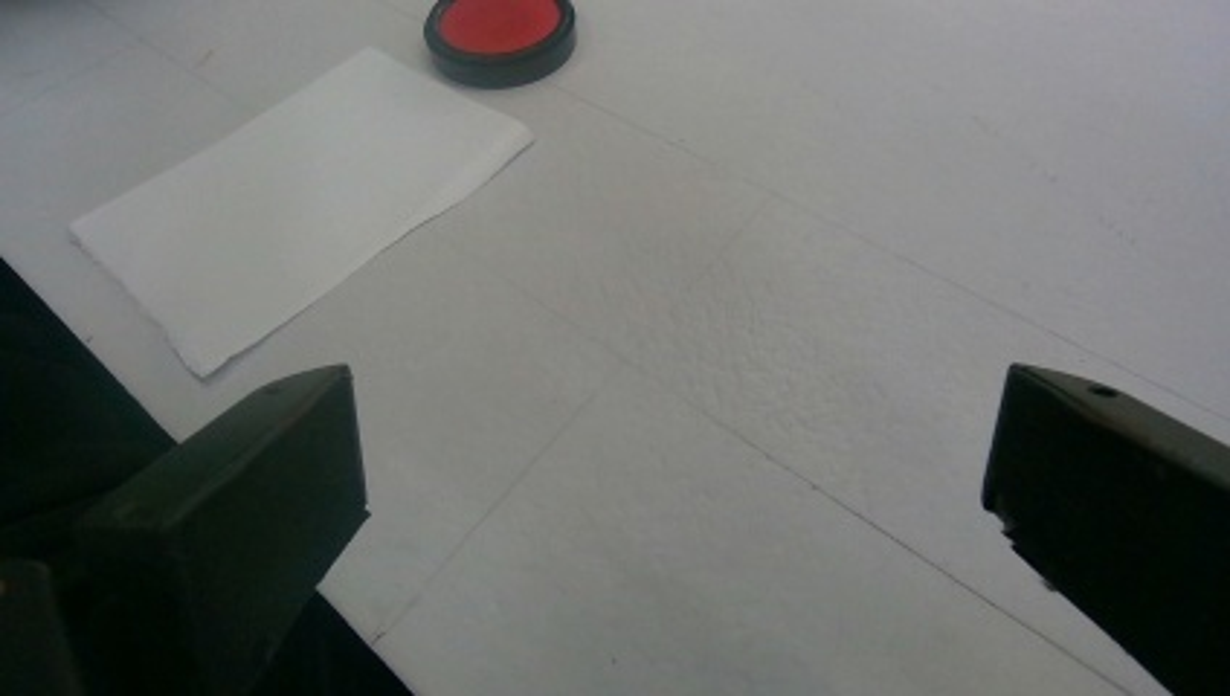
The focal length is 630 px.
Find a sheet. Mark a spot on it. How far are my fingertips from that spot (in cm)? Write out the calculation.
Where the fingertips would meet: at (663, 383), depth ≈ 11.2 cm
Sheet: at (300, 198), depth ≈ 24.8 cm
Ahead = object depth - fingertip depth = 24.8 - 11.2 = 13.6 cm
Right of the fingertips ≈ -13.3 cm
Down from the fingertips ≈ -6.5 cm
Total distance = √(ahead² + right² + down²) = √(13.6² + (-13.3)² + (-6.5)²) = 20.1 cm
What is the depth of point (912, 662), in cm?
15.6
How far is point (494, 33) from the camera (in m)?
0.280
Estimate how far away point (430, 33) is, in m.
0.282
